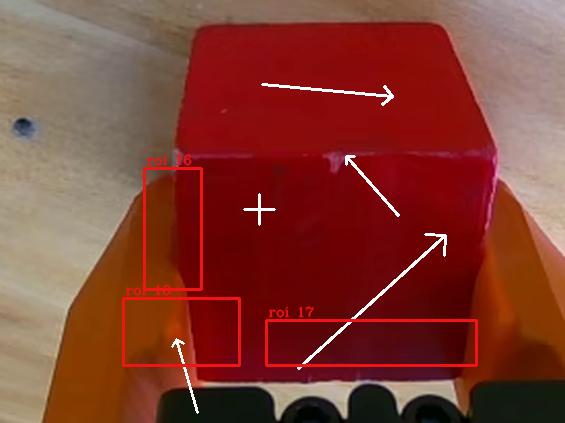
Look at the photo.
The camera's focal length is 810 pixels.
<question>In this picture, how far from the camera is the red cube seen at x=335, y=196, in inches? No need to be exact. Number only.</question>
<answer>4</answer>
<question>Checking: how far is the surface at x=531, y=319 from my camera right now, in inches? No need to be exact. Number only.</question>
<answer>4</answer>
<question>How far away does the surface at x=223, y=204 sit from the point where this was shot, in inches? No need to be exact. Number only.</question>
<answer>4</answer>
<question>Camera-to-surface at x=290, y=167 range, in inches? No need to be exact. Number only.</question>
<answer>4</answer>
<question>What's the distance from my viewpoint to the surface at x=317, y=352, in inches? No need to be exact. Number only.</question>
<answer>5</answer>
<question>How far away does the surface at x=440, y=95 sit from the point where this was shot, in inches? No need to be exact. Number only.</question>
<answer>4</answer>
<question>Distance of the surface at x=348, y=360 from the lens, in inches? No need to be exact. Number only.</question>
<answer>5</answer>
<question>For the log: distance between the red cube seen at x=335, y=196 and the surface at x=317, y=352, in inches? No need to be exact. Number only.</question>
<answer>1</answer>
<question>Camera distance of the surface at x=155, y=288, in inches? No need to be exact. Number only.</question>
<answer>4</answer>
